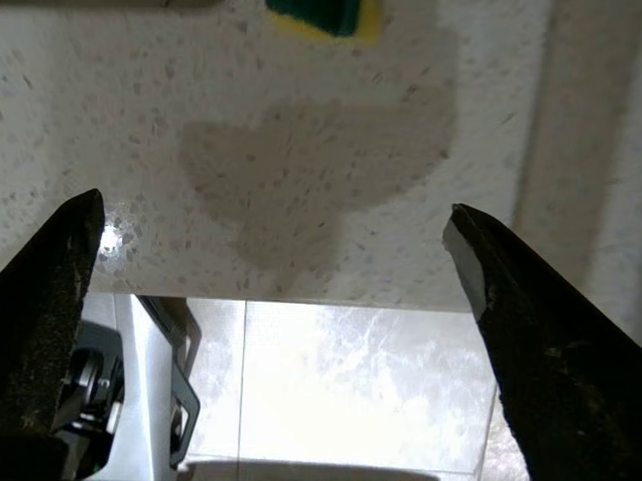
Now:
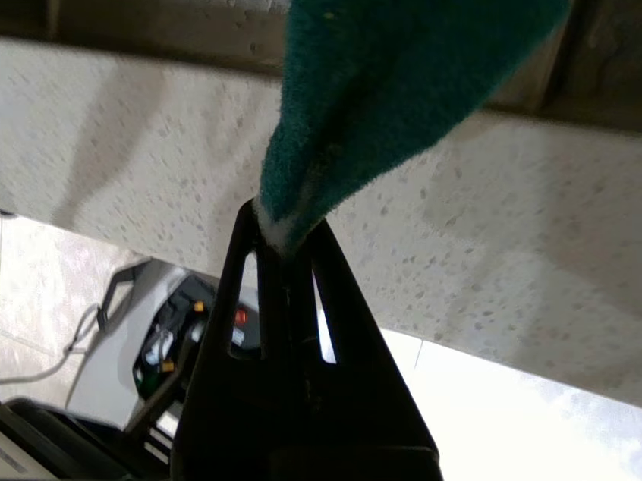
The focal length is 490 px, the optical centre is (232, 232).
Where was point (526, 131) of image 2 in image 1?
[78, 23]
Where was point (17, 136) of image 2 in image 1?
out of view
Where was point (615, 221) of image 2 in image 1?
[190, 109]
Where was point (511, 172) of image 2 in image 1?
[77, 73]
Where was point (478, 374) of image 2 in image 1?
[297, 319]
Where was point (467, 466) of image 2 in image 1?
[307, 406]
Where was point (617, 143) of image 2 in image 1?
[167, 21]
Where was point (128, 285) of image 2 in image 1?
out of view
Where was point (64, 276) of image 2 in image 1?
out of view
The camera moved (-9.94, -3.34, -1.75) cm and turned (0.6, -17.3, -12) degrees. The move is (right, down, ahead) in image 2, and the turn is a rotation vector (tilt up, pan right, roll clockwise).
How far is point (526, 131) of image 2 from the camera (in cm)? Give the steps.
Match in image 1: (78, 23)
Lens distortion: small
Without the rotation = (78, 23) rotated by (-0.6, 17.3, 12) degrees = (274, 25)
Shift in x = 274 - 526 = -252 px
Pixels from centre = 274 - 232 = 42 px
Depth = (focal length * move right - pixels from centre * move ahead) / shift = (490 * (-9.94) - 42 * (-1.75)) / (-252) = (-4870.6 - (-73.5)) / (-252) = -4797.1 / (-252) = 19.0 cm
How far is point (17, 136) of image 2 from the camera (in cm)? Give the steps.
Match in image 1: out of view, so can't triangulate
Estimated depth ≈ 28.3 cm
